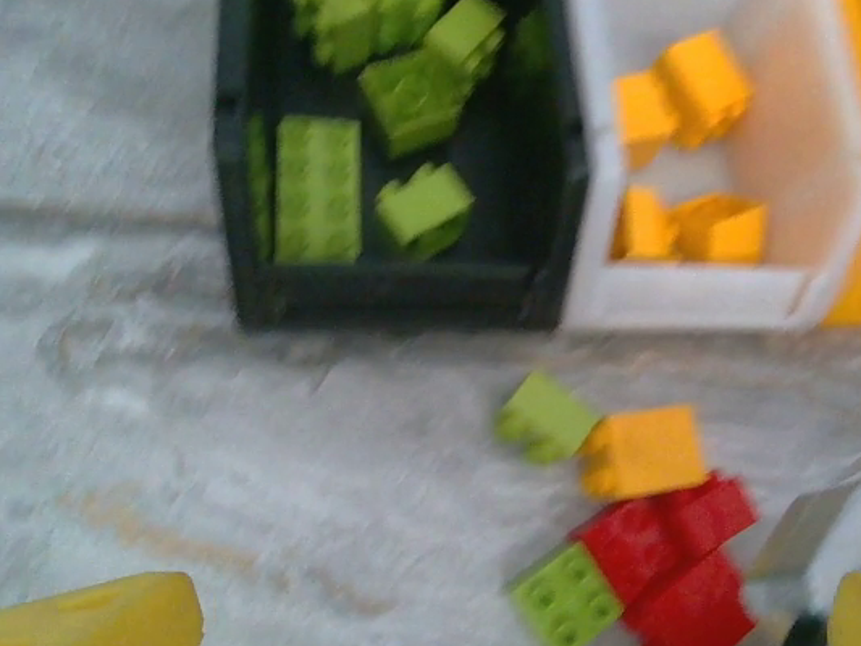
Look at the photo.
(1) By how much should the gripper move forward to bring its tips level with the lime green brick @ (424, 212)? Roughly is fine. Answer in a sentence.
Solution: Looking down the gripper's axis, the fingertips are behind the lime green brick @ (424, 212) by 178mm.
(2) Wrist camera view: which way, up or down, to aim the gripper at the lime green brick @ (424, 212)? Answer in a sentence.
Solution: From the wrist cam's viewpoint, getting the tool on the lime green brick @ (424, 212) means going up.
(3) With depth held fixed, what translation aligns the gripper with the black container @ (517, 144)? Roughly is fine. Answer in a sentence.
Solution: Relative to where the gripper currently aims, the black container @ (517, 144) lies 1mm to the right and 42mm up.
(4) How far away from the viewer does the white container @ (797, 155) sit? Roughly is fine. Answer in a sentence.
Solution: From the look of it, the white container @ (797, 155) is 277mm from the camera.
(5) Along the line the hand is pointing, how far ahead of the fingertips does the black container @ (517, 144) lie? Roughly is fine. Answer in a sentence.
Solution: The approach-axis offset between the TCP and the black container @ (517, 144) is 218mm.
